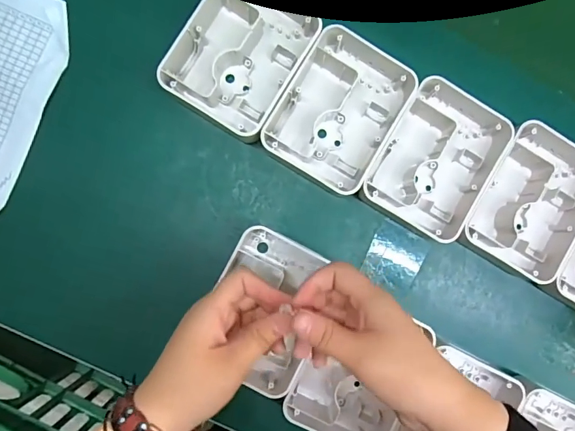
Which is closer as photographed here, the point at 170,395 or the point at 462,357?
the point at 170,395

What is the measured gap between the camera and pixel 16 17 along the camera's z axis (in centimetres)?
40.0

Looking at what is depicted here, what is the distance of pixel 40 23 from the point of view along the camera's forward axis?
397 mm

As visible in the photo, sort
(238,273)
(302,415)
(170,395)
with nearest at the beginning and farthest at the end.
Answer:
1. (170,395)
2. (238,273)
3. (302,415)

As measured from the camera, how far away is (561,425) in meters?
0.398

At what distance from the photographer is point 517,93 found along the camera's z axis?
0.453 metres

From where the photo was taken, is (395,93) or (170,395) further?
(395,93)

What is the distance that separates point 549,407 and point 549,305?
99 millimetres

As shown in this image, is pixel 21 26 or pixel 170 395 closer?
pixel 170 395

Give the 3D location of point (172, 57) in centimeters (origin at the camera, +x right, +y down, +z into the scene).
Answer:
(-9.5, -13.2, 36.8)

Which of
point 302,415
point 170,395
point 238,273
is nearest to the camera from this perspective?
point 170,395

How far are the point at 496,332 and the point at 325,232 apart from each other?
200 mm

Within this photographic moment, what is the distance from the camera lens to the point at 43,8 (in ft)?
1.294

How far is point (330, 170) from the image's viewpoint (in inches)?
15.52

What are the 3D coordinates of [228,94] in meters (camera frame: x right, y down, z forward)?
(-0.053, -0.111, 0.398)

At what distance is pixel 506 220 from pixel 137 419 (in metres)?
0.350

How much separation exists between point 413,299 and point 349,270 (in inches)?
6.31

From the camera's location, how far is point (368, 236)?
1.347ft

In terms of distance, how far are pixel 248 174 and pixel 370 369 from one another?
8.76 inches

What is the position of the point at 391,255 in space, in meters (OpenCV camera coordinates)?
(0.102, 0.038, 0.410)

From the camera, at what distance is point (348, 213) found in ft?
1.350

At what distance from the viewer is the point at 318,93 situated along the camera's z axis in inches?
15.86

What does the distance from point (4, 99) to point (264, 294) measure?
0.305m
